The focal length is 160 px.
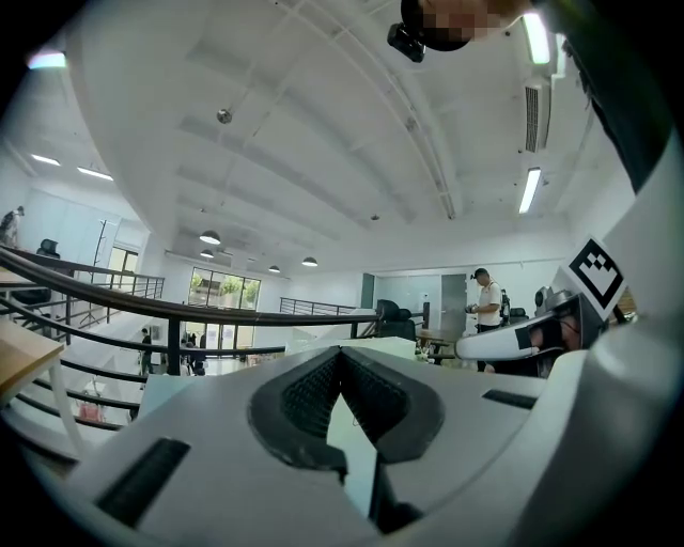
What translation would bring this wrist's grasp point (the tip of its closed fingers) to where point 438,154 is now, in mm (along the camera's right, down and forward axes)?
(1577, -1922, 1901)

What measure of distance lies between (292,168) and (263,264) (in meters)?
5.13

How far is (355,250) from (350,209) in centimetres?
162.4

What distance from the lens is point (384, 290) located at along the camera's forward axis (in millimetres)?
6523

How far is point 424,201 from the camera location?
3.63 meters

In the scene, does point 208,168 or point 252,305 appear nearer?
point 208,168

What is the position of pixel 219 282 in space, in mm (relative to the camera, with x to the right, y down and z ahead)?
(-5022, 506, 5817)

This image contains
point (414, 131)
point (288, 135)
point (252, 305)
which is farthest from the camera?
point (252, 305)

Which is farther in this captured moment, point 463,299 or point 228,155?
point 463,299

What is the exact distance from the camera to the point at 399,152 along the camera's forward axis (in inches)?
94.05

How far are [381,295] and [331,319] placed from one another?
556.8cm

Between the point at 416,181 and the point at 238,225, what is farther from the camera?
the point at 238,225

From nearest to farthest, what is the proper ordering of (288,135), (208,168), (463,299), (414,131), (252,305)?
(414,131) → (288,135) → (208,168) → (463,299) → (252,305)

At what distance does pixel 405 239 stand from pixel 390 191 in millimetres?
1648

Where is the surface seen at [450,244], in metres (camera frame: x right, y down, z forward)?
(2.904, -0.696, 3.723)

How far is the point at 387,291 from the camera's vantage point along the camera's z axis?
643.6cm

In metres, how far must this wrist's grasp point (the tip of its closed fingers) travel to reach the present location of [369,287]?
6.02

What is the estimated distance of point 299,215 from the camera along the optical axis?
4.99 metres

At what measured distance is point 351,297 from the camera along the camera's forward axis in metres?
5.63

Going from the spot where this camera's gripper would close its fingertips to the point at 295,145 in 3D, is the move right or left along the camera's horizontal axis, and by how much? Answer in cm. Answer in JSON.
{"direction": "left", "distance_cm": 83.1}

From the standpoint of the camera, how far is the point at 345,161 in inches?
100.54

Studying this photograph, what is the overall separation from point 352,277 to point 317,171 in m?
3.65

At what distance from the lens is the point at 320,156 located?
9.025 ft

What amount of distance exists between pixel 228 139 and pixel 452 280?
7429 mm

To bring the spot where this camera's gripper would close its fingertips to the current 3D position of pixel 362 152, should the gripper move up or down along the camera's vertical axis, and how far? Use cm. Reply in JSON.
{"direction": "up", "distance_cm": 221.0}

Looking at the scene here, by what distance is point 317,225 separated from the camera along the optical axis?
218.30 inches

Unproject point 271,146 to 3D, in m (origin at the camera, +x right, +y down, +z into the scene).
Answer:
(-1.295, -2.367, 2.496)
